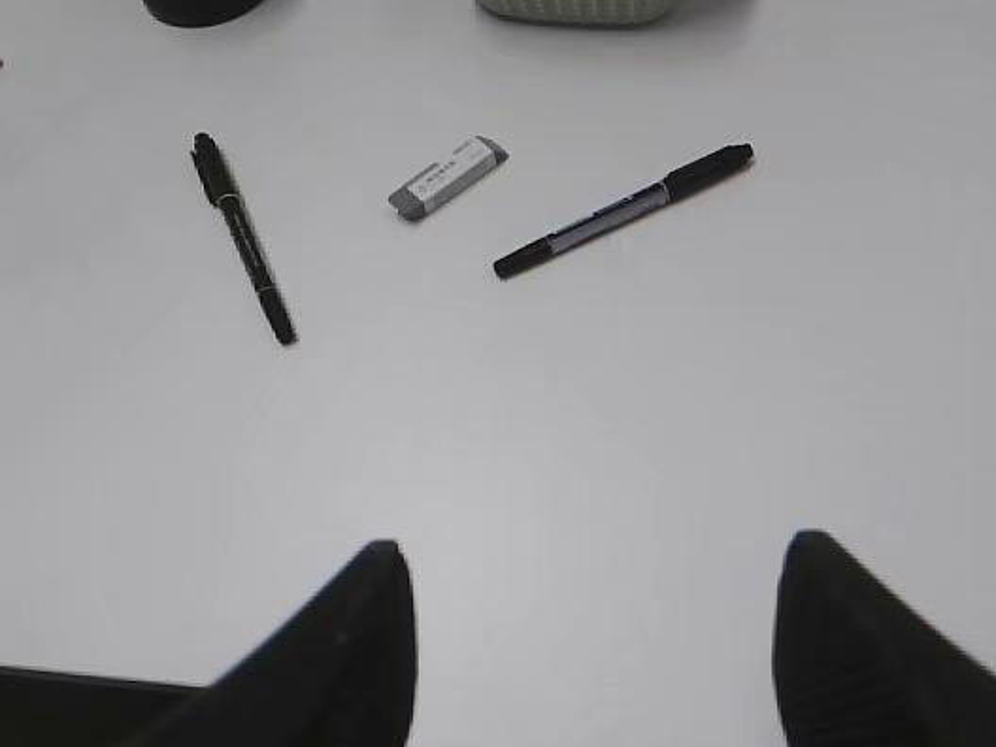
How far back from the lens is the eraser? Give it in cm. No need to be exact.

44 cm

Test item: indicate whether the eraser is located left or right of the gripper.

Left

